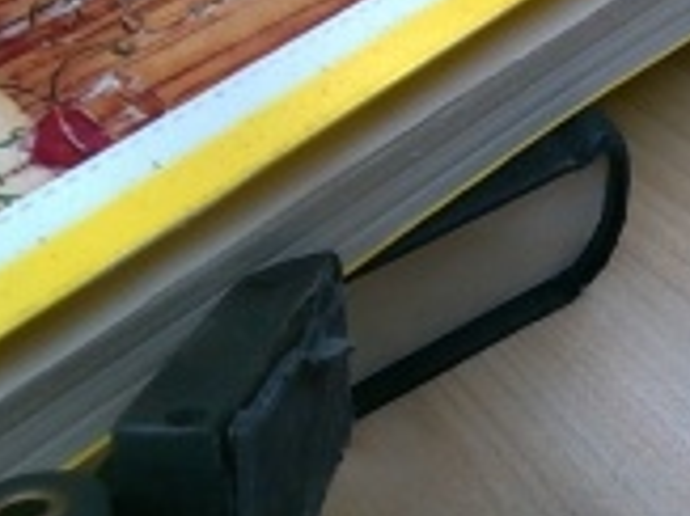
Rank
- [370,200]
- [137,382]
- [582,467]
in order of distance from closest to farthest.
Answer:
1. [137,382]
2. [370,200]
3. [582,467]

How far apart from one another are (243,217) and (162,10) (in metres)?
0.03

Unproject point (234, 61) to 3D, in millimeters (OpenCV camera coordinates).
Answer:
(-11, -21, 101)

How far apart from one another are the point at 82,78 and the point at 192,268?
24 millimetres

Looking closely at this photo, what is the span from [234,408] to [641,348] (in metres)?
0.09

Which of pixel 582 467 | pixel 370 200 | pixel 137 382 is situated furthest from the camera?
pixel 582 467

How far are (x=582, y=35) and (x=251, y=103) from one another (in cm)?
4.3

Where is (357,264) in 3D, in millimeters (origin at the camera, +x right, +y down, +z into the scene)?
(2, 1, 112)

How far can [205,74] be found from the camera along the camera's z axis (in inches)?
3.93

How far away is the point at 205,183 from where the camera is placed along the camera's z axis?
92 mm

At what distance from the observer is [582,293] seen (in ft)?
0.49

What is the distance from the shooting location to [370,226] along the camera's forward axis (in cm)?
10.9

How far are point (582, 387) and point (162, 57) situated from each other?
8.0cm

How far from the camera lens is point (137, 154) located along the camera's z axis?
0.09 metres

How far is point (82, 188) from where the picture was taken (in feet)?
0.30

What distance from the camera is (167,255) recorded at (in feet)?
0.31

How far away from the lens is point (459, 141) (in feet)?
0.36

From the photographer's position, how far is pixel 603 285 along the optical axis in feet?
0.50

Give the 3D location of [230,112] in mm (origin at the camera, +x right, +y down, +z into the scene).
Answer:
(-11, -15, 96)

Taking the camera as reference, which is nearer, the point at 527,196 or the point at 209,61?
the point at 209,61

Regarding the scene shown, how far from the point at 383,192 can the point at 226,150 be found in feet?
0.07

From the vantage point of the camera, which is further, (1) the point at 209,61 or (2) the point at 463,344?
(2) the point at 463,344

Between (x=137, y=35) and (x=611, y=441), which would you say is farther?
(x=611, y=441)
